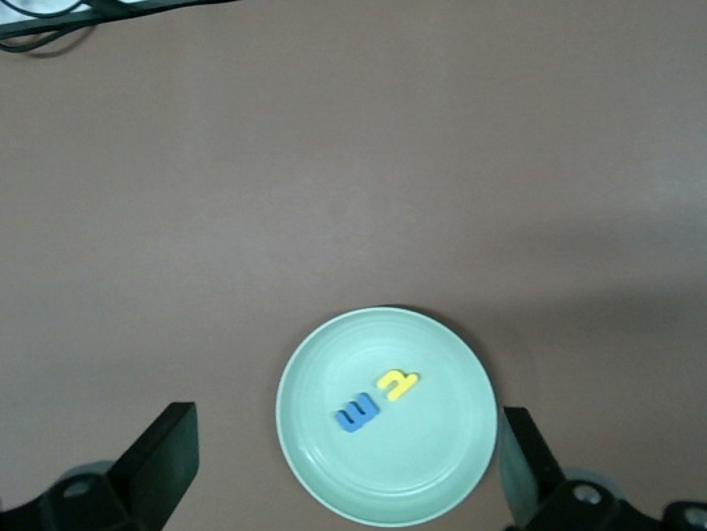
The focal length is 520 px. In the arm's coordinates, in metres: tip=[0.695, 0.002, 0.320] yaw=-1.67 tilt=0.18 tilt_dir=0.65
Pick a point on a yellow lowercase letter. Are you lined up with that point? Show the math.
Yellow lowercase letter: pixel (403, 385)
Going straight down, the gripper lands at: (412, 319)
Gap right in the image ~ -0.010 m
Gap up in the image ~ -0.061 m
Image right, in the arm's axes = (cos(yaw), sin(yaw)) = (cos(-1.67), sin(-1.67)) = (-0.099, -0.995)
Image up, in the arm's axes = (-sin(yaw), cos(yaw)) = (0.995, -0.099)
Move = gap right * image right + gap up * image up = -0.010 * (-0.099, -0.995) + (-0.061) * (0.995, -0.099) = (-0.060, 0.016) m
Target = tip + move = (0.695, 0.002) + (-0.060, 0.016) = (0.635, 0.018) m
Length of the move = sqrt((-0.060)**2 + 0.016**2) = 0.062 m
Lined up (within 0.02 m)? 0.062 >= 0.02, so no
